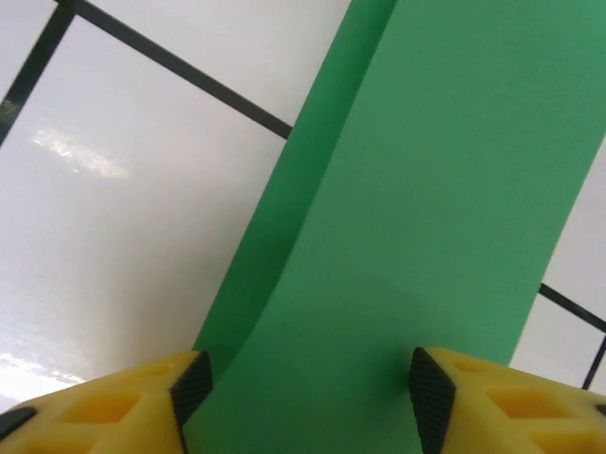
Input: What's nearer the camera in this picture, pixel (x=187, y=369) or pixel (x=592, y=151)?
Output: It looks like pixel (x=187, y=369) is nearer.
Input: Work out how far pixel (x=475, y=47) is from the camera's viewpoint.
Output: Around 10.8 cm.
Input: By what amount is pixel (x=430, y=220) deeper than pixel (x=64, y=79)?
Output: I'd say 2.6 cm.
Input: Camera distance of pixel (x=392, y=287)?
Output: I'd estimate 10.8 cm.
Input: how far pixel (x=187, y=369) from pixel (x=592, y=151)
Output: 14.3 cm or so.
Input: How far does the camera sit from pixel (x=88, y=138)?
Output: I'd estimate 8.7 cm.
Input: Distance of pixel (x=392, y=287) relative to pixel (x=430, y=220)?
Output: They're about 2.3 cm apart.
